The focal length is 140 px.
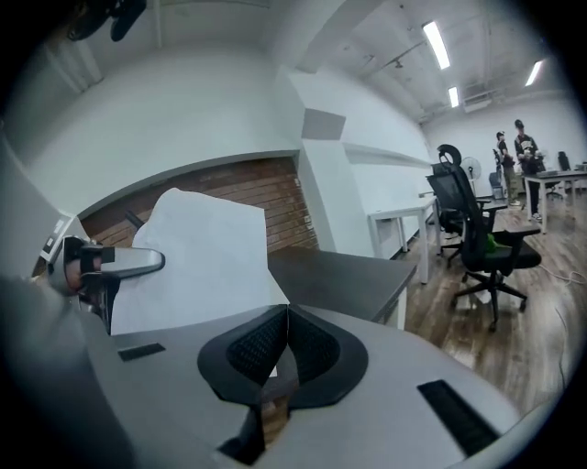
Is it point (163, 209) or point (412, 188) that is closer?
point (163, 209)

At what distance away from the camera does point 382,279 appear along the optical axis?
290mm

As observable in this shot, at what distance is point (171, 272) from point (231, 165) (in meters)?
0.922

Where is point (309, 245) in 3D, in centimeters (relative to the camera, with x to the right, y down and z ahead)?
(14.8, 8.2, 110.1)

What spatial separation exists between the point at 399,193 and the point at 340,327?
2.516 metres

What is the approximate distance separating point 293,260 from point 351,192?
30.32 inches

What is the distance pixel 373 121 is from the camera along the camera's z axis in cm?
143.9

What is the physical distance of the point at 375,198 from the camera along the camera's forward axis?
1.505 m

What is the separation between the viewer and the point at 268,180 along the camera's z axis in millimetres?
965

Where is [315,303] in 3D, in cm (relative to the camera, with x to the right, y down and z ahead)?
(5.7, 15.5, 29.5)

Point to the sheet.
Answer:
(205, 267)

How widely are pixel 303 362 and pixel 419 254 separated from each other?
2248 mm

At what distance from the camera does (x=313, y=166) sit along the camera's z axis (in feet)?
2.969

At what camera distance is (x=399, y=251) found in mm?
1746

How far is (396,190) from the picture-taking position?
1.771 m

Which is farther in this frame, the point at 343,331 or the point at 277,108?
the point at 277,108

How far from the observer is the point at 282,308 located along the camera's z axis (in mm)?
99

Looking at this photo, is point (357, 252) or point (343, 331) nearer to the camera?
point (343, 331)
